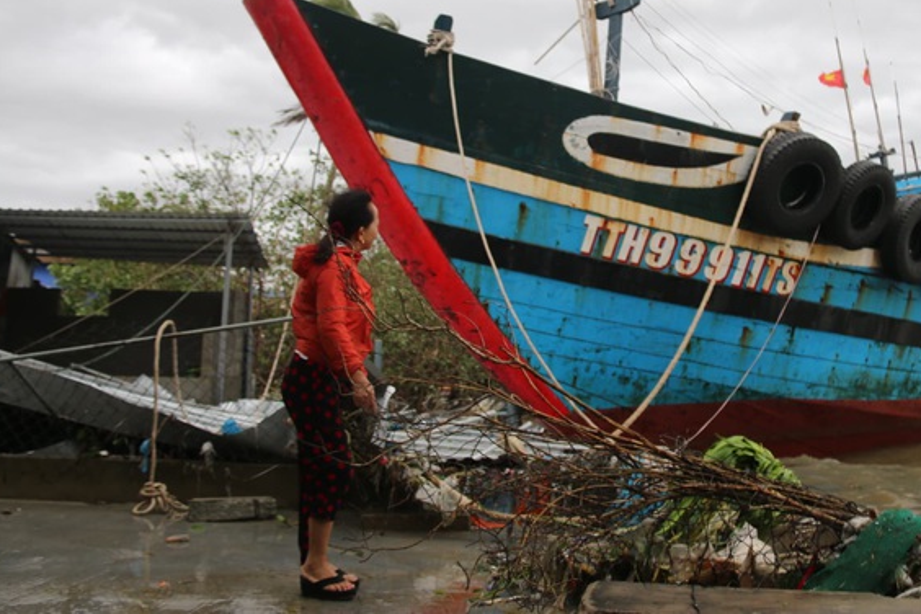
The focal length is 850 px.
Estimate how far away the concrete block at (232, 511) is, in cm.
383.6
